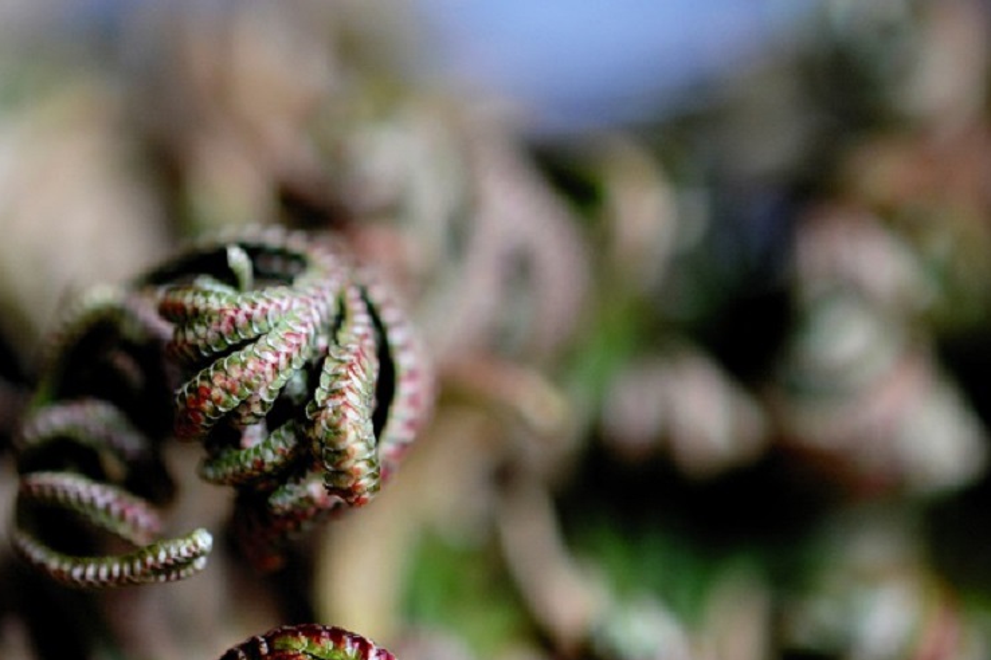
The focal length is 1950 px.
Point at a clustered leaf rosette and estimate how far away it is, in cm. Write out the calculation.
Pixel: (224, 388)
Edges: (15, 511), (399, 307)
Apparent size = √((399 − 15)² + (511 − 307)²) = 435 px
Actual size ≈ 2.1 cm
Distance from the camera = focal length × actual size ÷ apparent size = 1950 × 2.1 ÷ 435 = 9.4 cm
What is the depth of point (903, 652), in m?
0.121
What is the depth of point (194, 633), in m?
0.115
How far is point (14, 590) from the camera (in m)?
0.111
